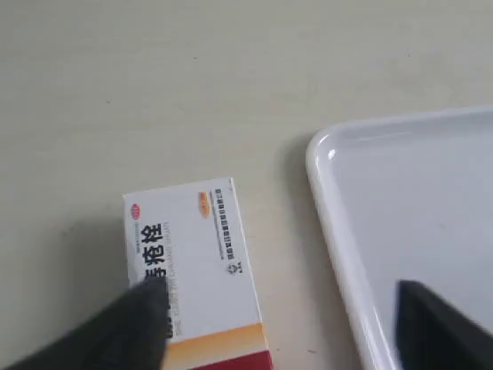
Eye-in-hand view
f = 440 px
depth from camera for the box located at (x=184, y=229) -> About 22.5 centimetres
Looking at the image, does the box sit to the right of the end effector? Write 1 for yes and 0 for no. -> 0
